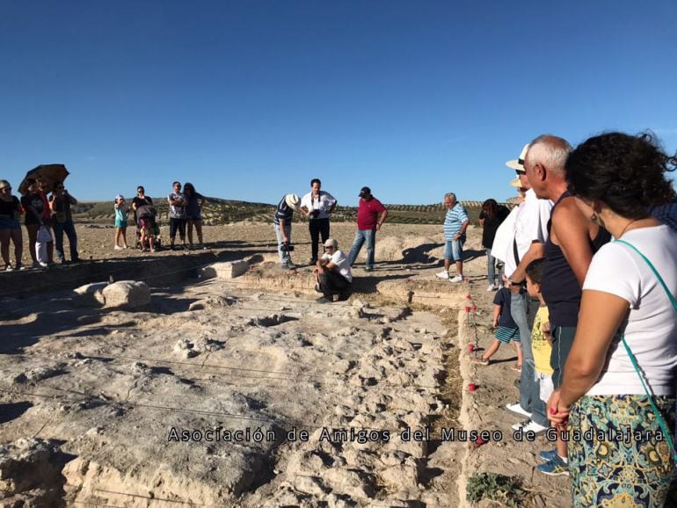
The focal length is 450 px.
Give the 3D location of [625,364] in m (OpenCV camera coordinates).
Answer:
(0.88, 0.34, 1.38)

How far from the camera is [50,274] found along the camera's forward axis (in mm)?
7988

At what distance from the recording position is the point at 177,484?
8.14 feet

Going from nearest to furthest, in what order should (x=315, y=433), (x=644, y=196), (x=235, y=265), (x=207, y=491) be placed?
(x=644, y=196) < (x=207, y=491) < (x=315, y=433) < (x=235, y=265)

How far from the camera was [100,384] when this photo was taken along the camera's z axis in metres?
3.77

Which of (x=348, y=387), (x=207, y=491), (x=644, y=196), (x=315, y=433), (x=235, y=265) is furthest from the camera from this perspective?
(x=235, y=265)

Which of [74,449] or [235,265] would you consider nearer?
[74,449]

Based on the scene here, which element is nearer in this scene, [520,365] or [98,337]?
[520,365]

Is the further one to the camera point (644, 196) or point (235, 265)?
point (235, 265)

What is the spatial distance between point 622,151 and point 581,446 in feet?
3.11

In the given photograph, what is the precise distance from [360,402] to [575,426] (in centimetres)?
226

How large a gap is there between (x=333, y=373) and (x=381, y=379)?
469 millimetres

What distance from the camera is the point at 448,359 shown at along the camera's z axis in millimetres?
4668

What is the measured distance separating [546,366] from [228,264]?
7526 millimetres

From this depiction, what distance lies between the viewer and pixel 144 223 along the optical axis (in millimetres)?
10820

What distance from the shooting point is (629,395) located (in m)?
1.37

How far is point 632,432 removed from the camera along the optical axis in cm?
137

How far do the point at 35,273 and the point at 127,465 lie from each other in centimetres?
658

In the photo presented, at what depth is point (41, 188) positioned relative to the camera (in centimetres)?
830

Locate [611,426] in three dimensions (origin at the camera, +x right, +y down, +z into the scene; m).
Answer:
(0.85, 0.53, 1.39)

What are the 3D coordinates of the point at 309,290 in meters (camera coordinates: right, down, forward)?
(-0.54, 0.66, 8.17)

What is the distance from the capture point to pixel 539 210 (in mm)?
2658

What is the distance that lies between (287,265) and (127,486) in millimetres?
6540
